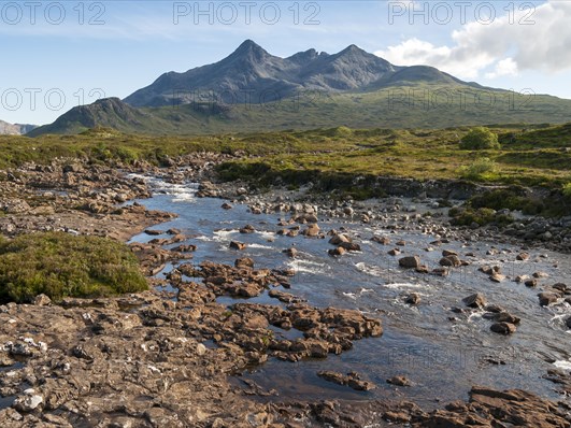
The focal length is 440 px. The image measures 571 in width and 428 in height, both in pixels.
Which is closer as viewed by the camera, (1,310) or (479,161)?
(1,310)

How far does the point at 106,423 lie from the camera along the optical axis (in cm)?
1395

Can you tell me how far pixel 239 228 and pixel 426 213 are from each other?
22.4 m

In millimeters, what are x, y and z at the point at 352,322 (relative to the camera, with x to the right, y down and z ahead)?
(3602, 5842, 23577)

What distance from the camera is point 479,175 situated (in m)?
59.3

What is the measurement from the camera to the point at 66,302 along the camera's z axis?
76.5 ft

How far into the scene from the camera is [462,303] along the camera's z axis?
27.4 m

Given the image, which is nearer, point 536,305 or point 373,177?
point 536,305

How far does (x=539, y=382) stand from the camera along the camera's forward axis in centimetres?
1923

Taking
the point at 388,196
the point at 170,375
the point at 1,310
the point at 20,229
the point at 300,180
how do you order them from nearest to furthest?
1. the point at 170,375
2. the point at 1,310
3. the point at 20,229
4. the point at 388,196
5. the point at 300,180

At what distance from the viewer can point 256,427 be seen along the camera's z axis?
588 inches

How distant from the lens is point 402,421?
52.9 ft

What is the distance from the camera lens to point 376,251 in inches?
1512

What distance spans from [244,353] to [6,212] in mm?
34546

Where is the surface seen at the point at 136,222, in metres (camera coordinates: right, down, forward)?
(-15.97, 0.86, 46.22)

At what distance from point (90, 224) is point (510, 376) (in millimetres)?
36077

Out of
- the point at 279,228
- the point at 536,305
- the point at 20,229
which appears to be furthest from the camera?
the point at 279,228

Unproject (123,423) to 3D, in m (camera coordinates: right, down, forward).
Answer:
(-5.24, 6.75, 13.96)

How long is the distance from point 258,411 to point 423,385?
740 cm

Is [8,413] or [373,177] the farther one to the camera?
[373,177]

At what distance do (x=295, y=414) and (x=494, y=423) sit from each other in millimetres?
7242

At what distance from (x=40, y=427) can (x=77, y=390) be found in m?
2.21

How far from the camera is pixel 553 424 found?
1605 centimetres
